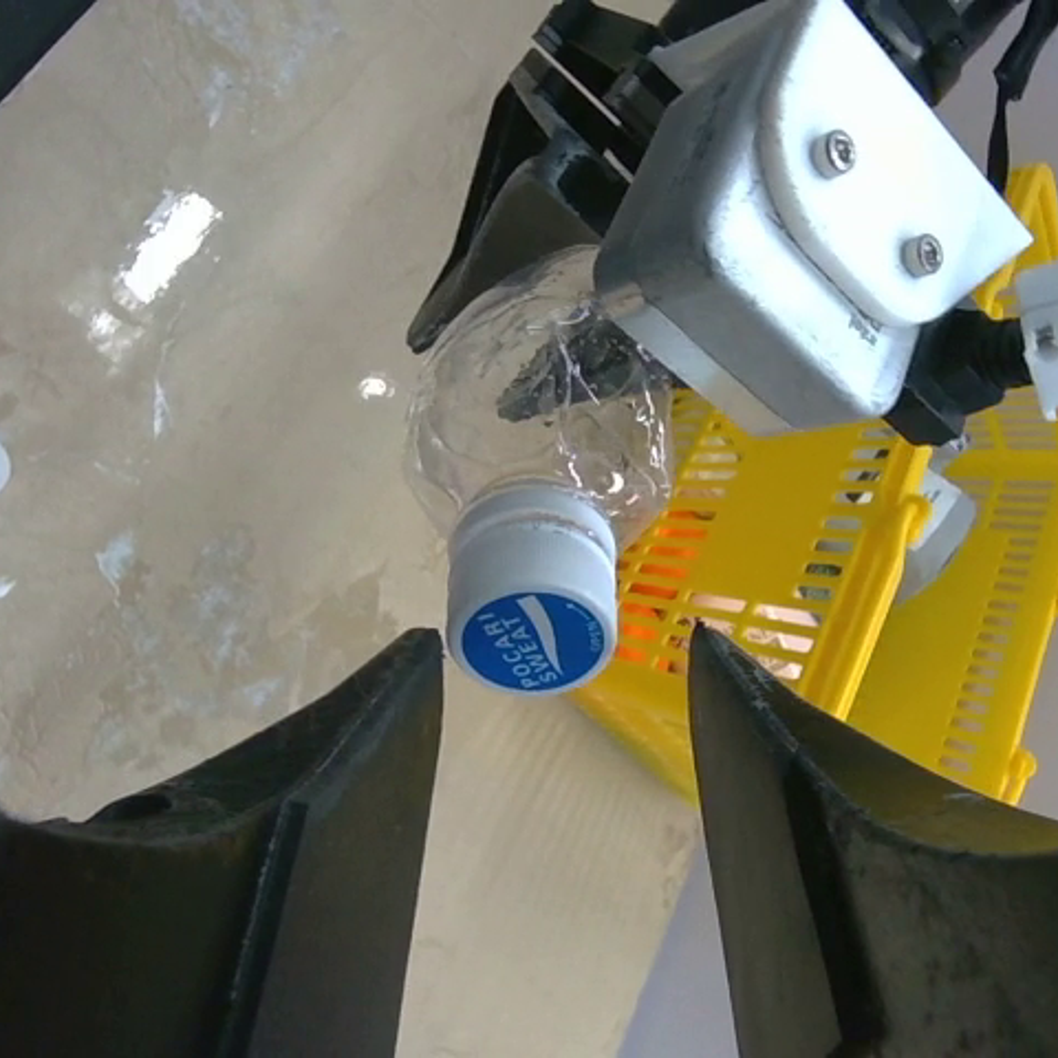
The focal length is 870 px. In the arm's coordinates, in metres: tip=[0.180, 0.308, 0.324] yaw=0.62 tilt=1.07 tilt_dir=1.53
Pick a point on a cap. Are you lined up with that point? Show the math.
Cap: pixel (565, 662)
Going straight down, the gripper lands at: (550, 644)
Error right in the picture ~ 0.004 m
Error up in the picture ~ -0.004 m
Picture right, in the arm's axes = (cos(yaw), sin(yaw)) = (cos(0.62), sin(0.62)) = (0.814, 0.581)
Picture up, in the arm's axes = (-sin(yaw), cos(yaw)) = (-0.581, 0.814)
Move = error right * picture right + error up * picture up = 0.004 * (0.814, 0.581) + (-0.004) * (-0.581, 0.814) = (0.006, -0.001) m
Target = tip + move = (0.180, 0.308) + (0.006, -0.001) = (0.186, 0.307) m
Distance to move = sqrt(0.006**2 + (-0.001)**2) = 0.006 m
Lined up (within 0.02 m)? 0.006 < 0.02, so yes
